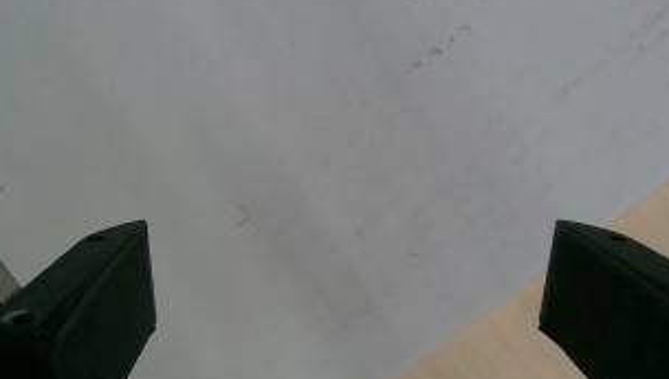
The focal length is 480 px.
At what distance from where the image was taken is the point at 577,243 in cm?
9.0

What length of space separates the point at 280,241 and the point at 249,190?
27 mm

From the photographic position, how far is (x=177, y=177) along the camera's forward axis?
21.1cm

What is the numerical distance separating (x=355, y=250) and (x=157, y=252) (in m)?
0.090

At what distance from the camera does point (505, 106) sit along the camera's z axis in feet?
0.760

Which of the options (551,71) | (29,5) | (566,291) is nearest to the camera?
(566,291)

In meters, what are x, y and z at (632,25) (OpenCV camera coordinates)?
(0.141, -0.077, 0.240)

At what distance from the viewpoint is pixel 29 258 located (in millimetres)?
202

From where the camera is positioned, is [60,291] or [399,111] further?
[399,111]

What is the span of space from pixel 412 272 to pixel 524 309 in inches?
2.89

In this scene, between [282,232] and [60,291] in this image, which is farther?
[282,232]

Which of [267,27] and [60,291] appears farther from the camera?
[267,27]

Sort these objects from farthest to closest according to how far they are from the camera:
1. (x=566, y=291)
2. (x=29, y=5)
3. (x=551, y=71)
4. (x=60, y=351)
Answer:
1. (x=551, y=71)
2. (x=29, y=5)
3. (x=566, y=291)
4. (x=60, y=351)

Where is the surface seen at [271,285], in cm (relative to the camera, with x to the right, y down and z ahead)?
(-2.9, 4.4, 21.6)

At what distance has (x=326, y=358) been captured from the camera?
0.219 meters

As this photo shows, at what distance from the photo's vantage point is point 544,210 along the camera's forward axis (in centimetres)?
23.4

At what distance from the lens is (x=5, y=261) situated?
0.658 ft

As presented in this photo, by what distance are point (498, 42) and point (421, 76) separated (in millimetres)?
40

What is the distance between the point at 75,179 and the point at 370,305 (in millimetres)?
145

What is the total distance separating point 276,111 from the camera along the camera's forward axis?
0.217 metres

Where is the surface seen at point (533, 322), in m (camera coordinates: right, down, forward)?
(0.104, 0.070, 0.254)

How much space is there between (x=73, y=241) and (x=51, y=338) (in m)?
0.165

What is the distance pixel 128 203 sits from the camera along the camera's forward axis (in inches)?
8.18
